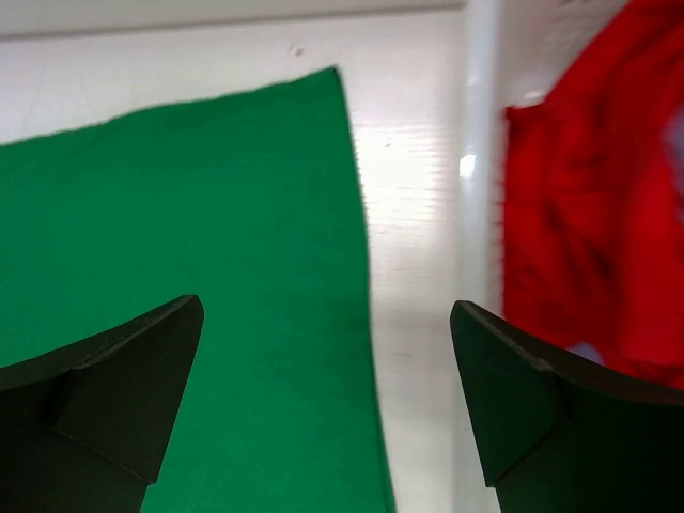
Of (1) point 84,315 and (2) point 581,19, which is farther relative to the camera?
(1) point 84,315

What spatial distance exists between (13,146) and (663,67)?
0.444 m

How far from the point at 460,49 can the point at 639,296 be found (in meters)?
0.184

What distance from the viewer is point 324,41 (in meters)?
0.286

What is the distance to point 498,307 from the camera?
27.7 centimetres

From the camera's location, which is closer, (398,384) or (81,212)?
(398,384)

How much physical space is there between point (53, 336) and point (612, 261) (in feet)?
1.337

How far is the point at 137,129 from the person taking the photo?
0.317 metres

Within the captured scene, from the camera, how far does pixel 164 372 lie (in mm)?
119

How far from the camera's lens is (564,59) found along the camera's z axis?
0.812ft

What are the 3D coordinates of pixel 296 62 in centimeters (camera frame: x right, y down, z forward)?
(-3.2, -14.0, 29.2)

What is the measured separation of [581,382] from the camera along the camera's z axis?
0.075 metres

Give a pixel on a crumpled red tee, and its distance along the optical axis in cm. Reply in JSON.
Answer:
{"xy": [577, 214], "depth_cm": 21.7}

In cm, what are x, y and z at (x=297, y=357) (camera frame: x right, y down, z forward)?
(-3.3, 7.0, 31.1)

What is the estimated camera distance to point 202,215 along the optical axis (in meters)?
0.314

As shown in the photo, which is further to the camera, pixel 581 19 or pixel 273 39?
pixel 273 39

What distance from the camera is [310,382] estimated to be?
31.1cm

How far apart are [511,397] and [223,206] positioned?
259 mm
